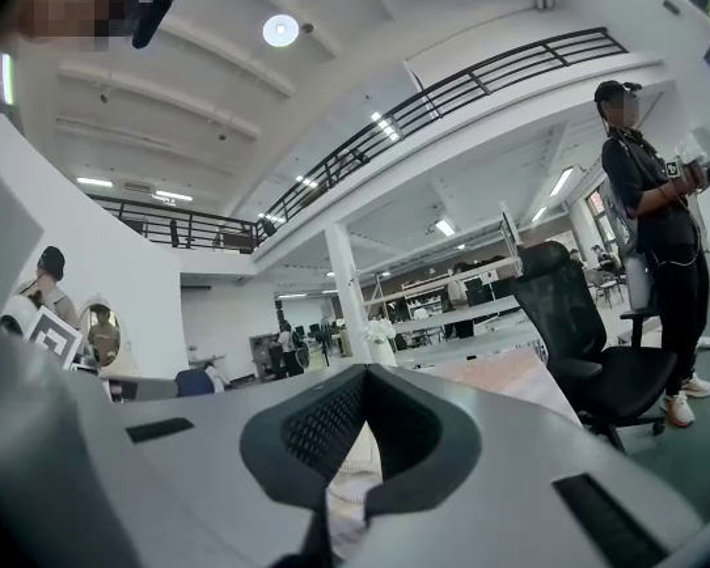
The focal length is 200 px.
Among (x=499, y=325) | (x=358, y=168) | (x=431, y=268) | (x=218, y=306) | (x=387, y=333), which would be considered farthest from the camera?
(x=431, y=268)

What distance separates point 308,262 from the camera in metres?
4.900

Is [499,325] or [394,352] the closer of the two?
[499,325]

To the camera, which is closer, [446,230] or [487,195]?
[487,195]

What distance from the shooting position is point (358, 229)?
11.994 feet

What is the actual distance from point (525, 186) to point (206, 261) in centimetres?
613.8

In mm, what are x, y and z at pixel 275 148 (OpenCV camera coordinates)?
(-1905, -3109, 3867)

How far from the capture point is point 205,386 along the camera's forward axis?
1537 mm

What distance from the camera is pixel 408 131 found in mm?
2271

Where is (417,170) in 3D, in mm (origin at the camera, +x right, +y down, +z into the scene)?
(673, -1239, 1894)

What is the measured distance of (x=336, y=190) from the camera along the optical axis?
99.15 inches

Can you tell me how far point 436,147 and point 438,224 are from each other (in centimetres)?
164.1

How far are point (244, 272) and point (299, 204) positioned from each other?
5.913 ft

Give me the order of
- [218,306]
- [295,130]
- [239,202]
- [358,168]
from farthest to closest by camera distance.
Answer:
[239,202] → [218,306] → [295,130] → [358,168]

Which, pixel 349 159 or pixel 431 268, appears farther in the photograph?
pixel 431 268

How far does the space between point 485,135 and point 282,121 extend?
4.525 meters

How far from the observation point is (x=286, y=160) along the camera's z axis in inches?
212.88

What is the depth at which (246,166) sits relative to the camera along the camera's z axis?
15.469 ft

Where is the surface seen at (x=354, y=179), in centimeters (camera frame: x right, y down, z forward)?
(-2.2, -132.7, 232.3)

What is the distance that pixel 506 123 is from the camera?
4.134 feet

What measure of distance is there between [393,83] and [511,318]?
18.113ft

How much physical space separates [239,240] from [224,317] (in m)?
1.834

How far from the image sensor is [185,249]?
3.022m
